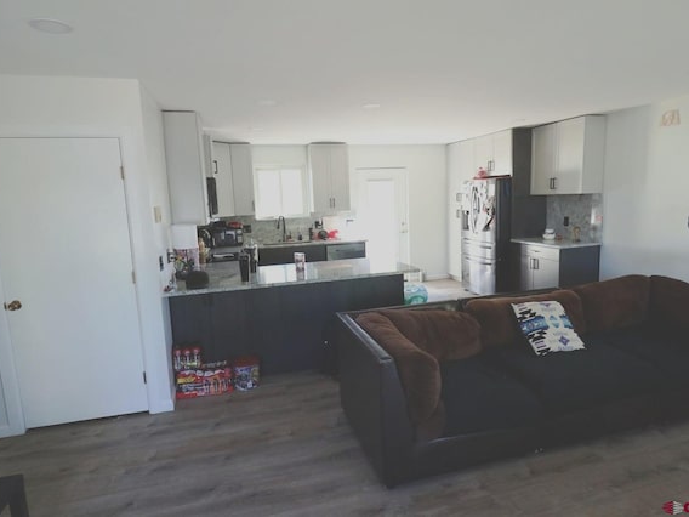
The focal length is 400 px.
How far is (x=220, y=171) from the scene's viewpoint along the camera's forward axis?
582 centimetres

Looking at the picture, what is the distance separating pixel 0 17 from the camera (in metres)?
1.79

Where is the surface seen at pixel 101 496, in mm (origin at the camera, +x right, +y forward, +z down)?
(-1327, 2218, 1302)

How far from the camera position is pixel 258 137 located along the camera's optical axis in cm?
562

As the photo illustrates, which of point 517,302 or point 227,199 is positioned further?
point 227,199

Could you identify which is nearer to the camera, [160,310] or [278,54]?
[278,54]

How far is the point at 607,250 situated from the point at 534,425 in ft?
11.1

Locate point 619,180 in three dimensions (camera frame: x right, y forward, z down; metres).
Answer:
(3.14, 4.55, -0.89)

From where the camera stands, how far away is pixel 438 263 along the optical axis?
7361 mm

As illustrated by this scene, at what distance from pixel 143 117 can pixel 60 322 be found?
5.12 ft

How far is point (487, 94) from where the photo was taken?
345cm

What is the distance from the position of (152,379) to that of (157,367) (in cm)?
10

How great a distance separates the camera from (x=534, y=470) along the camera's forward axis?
2.24m

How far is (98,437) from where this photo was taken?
279 centimetres

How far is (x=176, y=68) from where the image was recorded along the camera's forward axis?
257 cm

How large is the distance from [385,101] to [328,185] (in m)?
2.80

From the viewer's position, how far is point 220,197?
19.0 ft

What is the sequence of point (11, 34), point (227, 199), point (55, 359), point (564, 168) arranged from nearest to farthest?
point (11, 34) < point (55, 359) < point (564, 168) < point (227, 199)

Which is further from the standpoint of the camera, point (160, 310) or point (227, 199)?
point (227, 199)

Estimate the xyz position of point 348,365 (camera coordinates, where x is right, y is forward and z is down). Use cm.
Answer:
(3, 256, 68)

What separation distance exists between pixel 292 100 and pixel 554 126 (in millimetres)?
3527

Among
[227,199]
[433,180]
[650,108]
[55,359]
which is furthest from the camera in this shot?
[433,180]

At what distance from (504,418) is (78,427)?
2.91 metres
